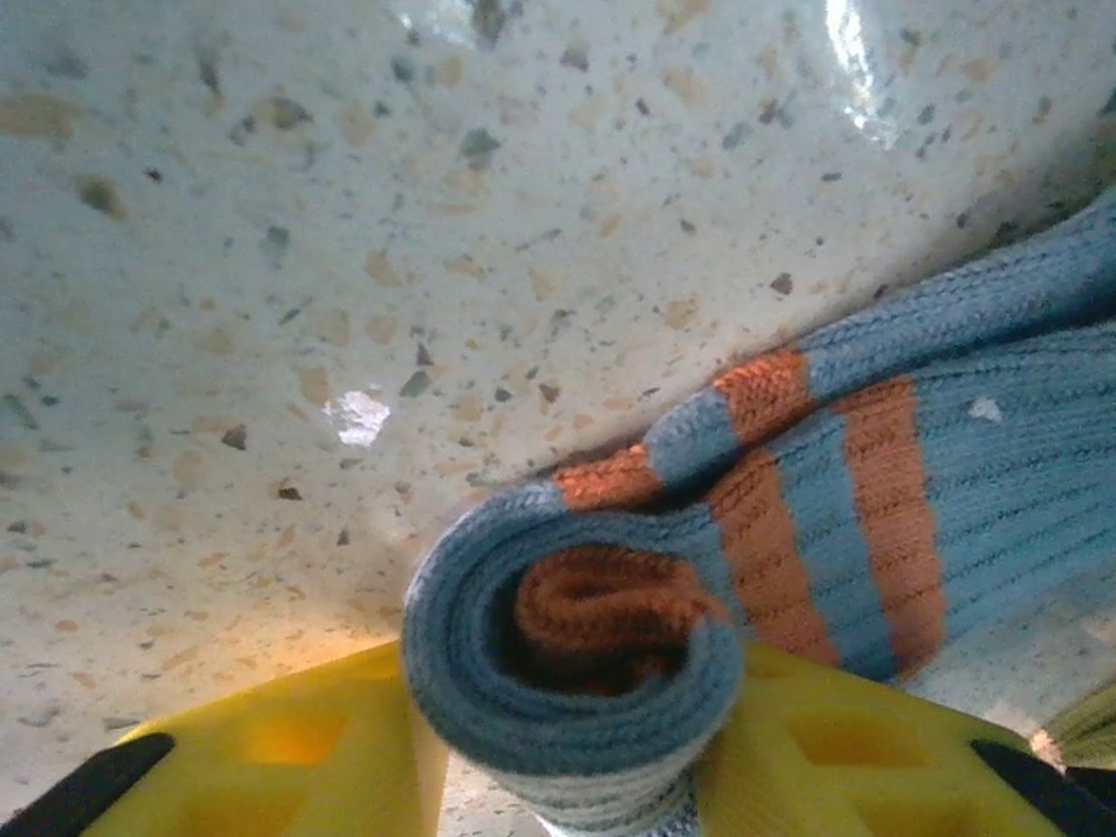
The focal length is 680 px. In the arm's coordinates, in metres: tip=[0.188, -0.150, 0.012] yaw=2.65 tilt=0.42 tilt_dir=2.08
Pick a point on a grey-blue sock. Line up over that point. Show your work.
Grey-blue sock: at (907, 454)
Where the gripper would land: (553, 634)
Gap right in the picture: about 0.044 m
Gap up in the picture: about 0.028 m
Picture right, in the arm's axes = (cos(yaw), sin(yaw)) = (cos(2.65), sin(2.65)) = (-0.882, 0.472)
Picture up, in the arm's axes = (-sin(yaw), cos(yaw)) = (-0.472, -0.882)
Move = gap right * picture right + gap up * picture up = 0.044 * (-0.882, 0.472) + 0.028 * (-0.472, -0.882) = (-0.052, -0.004) m
Target = tip + move = (0.188, -0.150) + (-0.052, -0.004) = (0.136, -0.154) m
Length of the move = sqrt((-0.052)^2 + (-0.004)^2) = 0.052 m
Lined up before the move (within 0.02 m)? 0.052 >= 0.02, so no
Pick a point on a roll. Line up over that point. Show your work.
Roll: at (576, 654)
Where the gripper would land: (553, 634)
Gap right in the picture: about -0.003 m
Gap up in the picture: about 0.020 m (measured parallel to the ground, though from here the point appears below the landing spot)
Picture right, in the arm's axes = (cos(yaw), sin(yaw)) = (cos(2.65), sin(2.65)) = (-0.882, 0.472)
Picture up, in the arm's axes = (-sin(yaw), cos(yaw)) = (-0.472, -0.882)
Move = gap right * picture right + gap up * picture up = -0.003 * (-0.882, 0.472) + 0.020 * (-0.472, -0.882) = (-0.007, -0.019) m
Target = tip + move = (0.188, -0.150) + (-0.007, -0.019) = (0.181, -0.169) m
Length of the move = sqrt((-0.007)^2 + (-0.019)^2) = 0.02025 m
Lined up before the move (within 0.02 m)? 0.02025 >= 0.02, so no
